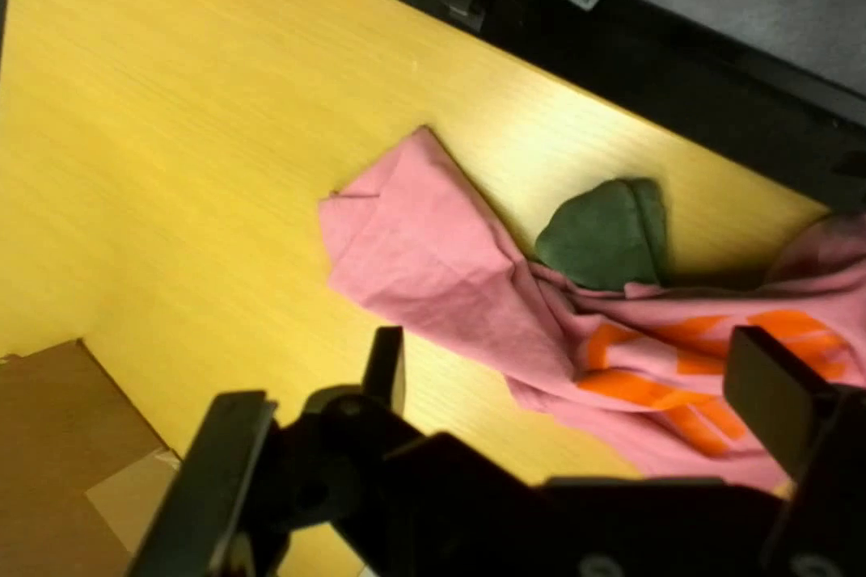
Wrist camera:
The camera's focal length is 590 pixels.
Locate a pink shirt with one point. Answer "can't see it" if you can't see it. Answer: (448, 262)
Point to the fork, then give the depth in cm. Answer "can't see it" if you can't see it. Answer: can't see it
